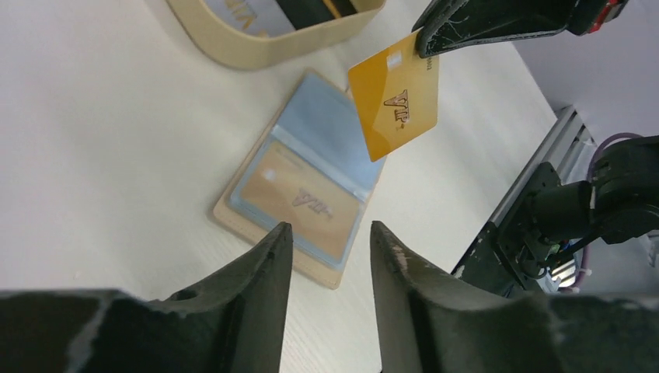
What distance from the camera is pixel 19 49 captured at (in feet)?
0.612

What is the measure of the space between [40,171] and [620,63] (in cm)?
72.1

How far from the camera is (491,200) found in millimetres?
383

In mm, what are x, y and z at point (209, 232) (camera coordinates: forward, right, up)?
(212, -79, -28)

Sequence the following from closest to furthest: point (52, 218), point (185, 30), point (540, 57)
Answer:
point (52, 218), point (185, 30), point (540, 57)

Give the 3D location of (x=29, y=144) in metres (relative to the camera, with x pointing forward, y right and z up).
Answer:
(0.177, -0.162, 0.023)

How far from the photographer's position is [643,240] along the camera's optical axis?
1.929ft

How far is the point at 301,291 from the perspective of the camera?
0.234m

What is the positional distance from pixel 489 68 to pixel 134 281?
48.8cm

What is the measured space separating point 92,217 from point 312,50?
0.211 meters

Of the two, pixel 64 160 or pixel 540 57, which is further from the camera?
pixel 540 57

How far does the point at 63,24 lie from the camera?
201mm

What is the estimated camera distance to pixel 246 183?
225 millimetres

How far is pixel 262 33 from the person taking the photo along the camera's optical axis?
26.0 cm

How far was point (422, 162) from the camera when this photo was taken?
338 millimetres

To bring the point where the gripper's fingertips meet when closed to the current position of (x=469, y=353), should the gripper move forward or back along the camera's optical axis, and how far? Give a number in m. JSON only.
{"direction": "back", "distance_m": 0.102}

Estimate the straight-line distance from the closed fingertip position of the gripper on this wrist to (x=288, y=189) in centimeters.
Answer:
9.8

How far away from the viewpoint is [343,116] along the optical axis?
0.947 ft

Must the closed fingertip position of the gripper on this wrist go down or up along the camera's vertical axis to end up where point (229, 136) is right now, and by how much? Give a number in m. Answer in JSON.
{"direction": "up", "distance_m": 0.055}

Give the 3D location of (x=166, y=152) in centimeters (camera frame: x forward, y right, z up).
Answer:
(21.2, -10.7, 2.2)

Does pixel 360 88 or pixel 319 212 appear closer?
pixel 360 88

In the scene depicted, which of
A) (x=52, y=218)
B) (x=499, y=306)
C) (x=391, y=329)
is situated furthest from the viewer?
(x=52, y=218)

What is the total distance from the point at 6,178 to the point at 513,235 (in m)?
0.419

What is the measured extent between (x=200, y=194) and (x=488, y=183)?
0.316 meters

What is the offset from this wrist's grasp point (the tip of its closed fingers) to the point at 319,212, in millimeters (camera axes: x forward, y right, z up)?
(99, -9, 0)

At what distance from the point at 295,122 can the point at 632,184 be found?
30.6 cm

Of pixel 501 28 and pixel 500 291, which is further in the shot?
pixel 500 291
